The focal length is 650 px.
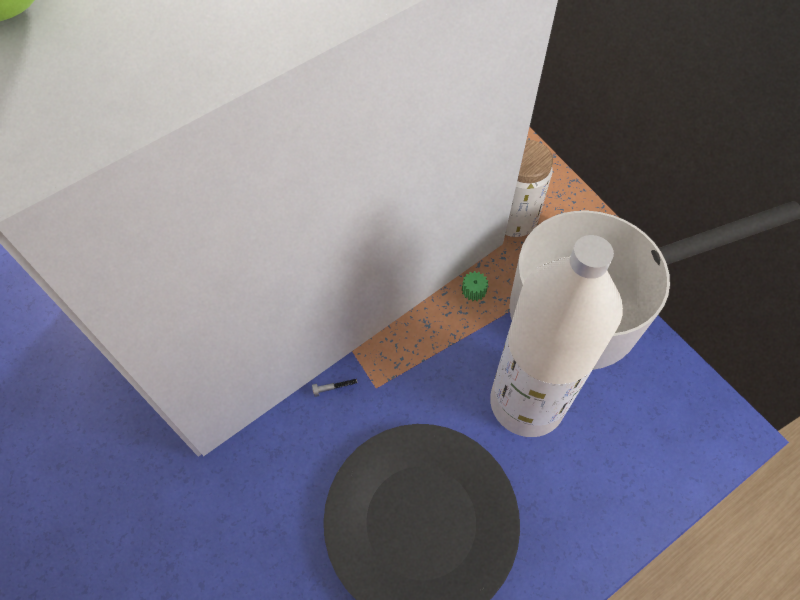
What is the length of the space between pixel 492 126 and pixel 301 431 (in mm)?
396

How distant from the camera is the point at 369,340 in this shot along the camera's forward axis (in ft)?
2.65

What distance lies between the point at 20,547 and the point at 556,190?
784 millimetres

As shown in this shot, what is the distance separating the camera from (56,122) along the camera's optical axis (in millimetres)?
400

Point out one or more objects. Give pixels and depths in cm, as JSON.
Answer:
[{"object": "gear", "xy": [474, 286], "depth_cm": 82.1}, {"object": "bolt", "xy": [331, 386], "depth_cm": 76.7}]

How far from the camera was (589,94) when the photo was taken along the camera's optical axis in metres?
1.15

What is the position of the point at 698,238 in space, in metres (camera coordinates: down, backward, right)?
(-0.071, -0.756, 0.345)

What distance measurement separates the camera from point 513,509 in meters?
0.69

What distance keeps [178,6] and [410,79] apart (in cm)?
17.4

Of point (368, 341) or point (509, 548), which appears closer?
point (509, 548)

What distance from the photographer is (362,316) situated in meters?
0.75

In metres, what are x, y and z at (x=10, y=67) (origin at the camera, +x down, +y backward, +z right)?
(-0.151, -0.425, -0.253)

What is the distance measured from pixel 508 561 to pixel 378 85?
47.6 centimetres

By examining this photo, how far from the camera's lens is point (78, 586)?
0.67m

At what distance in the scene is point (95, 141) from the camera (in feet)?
1.29

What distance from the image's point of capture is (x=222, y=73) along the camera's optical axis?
42.1 centimetres

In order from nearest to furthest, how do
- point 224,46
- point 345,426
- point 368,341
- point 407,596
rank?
point 224,46, point 407,596, point 345,426, point 368,341

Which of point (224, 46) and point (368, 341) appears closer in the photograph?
point (224, 46)
